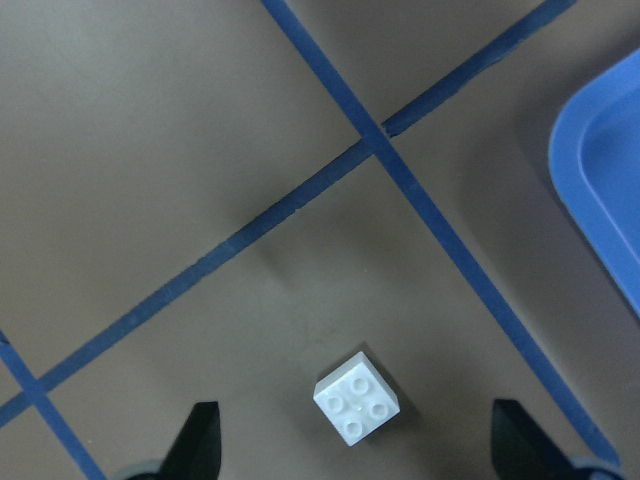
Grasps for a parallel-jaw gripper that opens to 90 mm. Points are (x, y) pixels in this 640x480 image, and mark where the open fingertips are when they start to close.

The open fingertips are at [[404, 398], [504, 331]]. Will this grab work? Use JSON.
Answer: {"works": false, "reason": "misses"}

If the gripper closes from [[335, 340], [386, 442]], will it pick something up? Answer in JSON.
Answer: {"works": true}

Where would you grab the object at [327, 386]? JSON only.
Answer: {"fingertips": [[313, 425], [400, 365]]}

